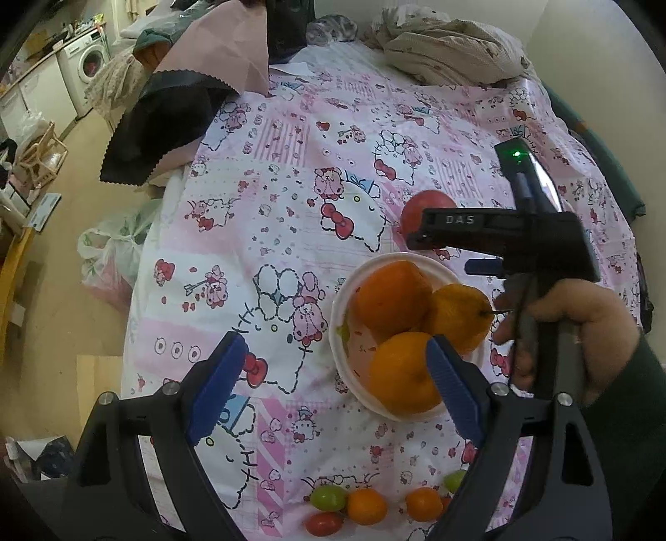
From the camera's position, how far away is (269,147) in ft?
1.213

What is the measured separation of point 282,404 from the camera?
0.217 m

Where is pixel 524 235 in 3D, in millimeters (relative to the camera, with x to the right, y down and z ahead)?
(120, -20, 129)

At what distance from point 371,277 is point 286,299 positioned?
94 mm

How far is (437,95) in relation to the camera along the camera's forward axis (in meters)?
0.626

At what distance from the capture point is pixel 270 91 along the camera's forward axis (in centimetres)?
44.7

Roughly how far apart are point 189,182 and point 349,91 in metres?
0.446

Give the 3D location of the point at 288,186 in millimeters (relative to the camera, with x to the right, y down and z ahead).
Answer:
(-64, -112, 343)

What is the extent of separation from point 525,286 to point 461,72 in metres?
0.789

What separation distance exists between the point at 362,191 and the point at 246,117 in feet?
0.808

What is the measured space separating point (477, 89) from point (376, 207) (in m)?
0.653

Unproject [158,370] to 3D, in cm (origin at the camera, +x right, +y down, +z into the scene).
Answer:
(-18.6, 11.0, 20.8)

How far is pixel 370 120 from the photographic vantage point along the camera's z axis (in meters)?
0.463

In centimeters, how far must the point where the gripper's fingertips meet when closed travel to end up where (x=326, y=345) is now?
13.6

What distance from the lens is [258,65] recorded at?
0.378 meters

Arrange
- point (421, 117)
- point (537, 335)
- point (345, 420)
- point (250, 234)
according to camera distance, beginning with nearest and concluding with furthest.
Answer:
point (537, 335), point (345, 420), point (250, 234), point (421, 117)

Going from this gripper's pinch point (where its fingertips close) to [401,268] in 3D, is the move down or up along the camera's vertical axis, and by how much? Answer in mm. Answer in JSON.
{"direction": "up", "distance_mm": 33}

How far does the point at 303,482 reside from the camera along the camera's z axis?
18.5 centimetres

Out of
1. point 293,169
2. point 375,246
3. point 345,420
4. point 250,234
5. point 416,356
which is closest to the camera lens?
point 416,356

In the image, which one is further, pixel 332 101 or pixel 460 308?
pixel 332 101

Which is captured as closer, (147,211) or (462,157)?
(462,157)

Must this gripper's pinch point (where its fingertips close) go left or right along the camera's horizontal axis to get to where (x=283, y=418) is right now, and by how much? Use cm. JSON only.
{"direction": "left", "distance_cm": 4.9}

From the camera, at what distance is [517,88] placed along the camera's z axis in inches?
19.26

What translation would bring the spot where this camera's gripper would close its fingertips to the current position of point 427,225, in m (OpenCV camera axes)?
(0.070, -0.066, 0.052)

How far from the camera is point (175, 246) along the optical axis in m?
0.271

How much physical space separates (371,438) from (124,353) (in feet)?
0.980

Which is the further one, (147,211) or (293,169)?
(147,211)
